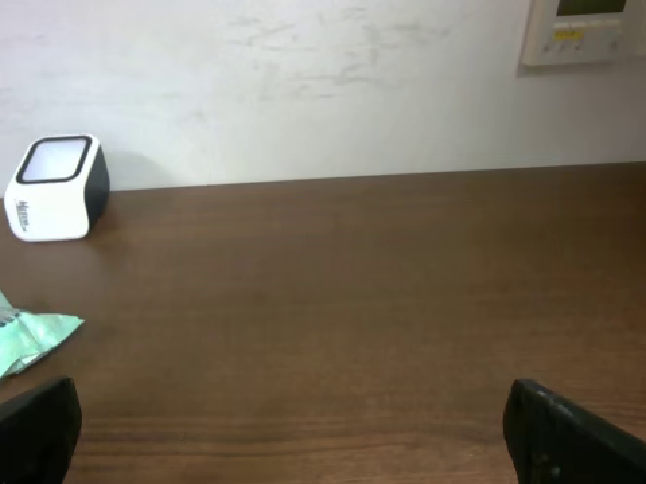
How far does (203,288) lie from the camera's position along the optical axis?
407 mm

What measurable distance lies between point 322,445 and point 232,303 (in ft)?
0.524

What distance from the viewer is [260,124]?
58.7cm

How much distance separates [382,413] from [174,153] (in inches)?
17.93

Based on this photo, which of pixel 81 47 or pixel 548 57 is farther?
pixel 548 57

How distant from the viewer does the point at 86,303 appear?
0.386 metres

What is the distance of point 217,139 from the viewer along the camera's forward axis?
59.0cm

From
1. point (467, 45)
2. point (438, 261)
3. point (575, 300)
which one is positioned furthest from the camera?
point (467, 45)

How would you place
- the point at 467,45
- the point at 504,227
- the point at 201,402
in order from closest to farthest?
1. the point at 201,402
2. the point at 504,227
3. the point at 467,45

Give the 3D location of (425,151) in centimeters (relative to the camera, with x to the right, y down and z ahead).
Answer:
(14.6, -13.0, 63.6)

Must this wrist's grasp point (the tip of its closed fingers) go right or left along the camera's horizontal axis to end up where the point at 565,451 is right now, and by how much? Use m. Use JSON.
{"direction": "right", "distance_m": 0.049}

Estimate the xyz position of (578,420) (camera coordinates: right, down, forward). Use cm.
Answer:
(4.3, 3.0, 7.6)

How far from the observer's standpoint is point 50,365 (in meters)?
0.320

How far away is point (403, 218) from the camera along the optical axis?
1.726 ft

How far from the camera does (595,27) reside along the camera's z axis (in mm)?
576

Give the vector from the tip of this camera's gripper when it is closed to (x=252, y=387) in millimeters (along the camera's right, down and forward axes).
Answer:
(-43, 69, 212)

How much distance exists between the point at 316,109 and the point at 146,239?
11.04 inches

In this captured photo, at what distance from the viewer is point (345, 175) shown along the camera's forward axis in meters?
0.640

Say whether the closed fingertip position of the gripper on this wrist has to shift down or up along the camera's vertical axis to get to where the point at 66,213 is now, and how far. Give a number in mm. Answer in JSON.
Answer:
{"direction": "up", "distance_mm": 67}

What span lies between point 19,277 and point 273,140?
0.349 meters

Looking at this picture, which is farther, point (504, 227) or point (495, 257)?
point (504, 227)

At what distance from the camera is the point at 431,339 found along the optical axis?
0.351m

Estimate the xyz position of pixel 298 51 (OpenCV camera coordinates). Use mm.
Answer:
(-32, -240, 546)

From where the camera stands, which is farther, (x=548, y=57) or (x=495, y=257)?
(x=548, y=57)

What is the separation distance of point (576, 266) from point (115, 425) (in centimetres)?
42.6

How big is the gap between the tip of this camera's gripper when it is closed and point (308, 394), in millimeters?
220

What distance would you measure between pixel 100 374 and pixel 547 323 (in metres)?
0.354
